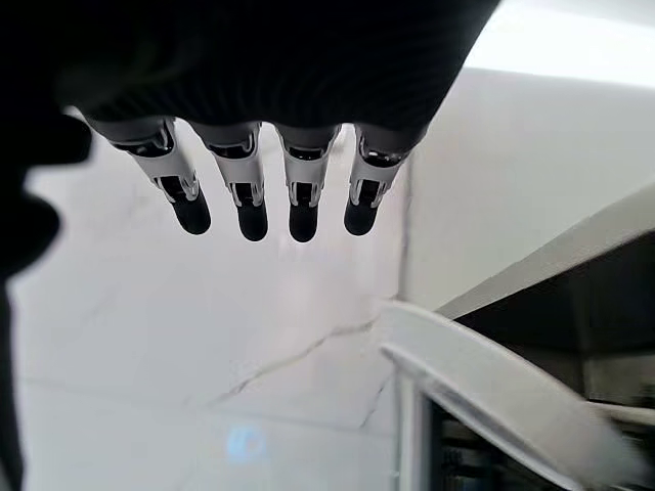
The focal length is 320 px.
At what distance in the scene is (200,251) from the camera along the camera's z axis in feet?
1.839

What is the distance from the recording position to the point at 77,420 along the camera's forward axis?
504 mm

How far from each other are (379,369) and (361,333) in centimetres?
6.3

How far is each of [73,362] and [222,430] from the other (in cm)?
26.4

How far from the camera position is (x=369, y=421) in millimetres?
516

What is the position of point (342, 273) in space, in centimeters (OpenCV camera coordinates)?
(5.3, 2.0, 56.1)

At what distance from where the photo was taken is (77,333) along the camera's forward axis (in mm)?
529

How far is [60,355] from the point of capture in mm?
523

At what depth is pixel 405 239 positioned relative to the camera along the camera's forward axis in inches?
22.59

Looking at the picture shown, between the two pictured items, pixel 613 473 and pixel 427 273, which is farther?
pixel 427 273

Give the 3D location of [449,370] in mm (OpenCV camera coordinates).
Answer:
(72, 57, 170)

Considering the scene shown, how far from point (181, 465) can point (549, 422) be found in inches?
21.01

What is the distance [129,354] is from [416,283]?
0.489 metres

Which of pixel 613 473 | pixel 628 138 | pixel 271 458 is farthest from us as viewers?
pixel 271 458

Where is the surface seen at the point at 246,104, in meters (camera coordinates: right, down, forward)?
(-0.012, -0.029, 0.059)

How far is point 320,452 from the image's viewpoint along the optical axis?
1.667 feet

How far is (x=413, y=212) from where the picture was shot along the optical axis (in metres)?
0.581

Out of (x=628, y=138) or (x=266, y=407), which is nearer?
(x=628, y=138)

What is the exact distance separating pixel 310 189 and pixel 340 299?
42.0 cm

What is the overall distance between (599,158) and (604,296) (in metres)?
0.147

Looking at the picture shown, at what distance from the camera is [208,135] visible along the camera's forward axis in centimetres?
8.5

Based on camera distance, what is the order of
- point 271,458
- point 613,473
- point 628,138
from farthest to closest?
point 271,458
point 628,138
point 613,473

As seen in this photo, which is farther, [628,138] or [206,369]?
[206,369]
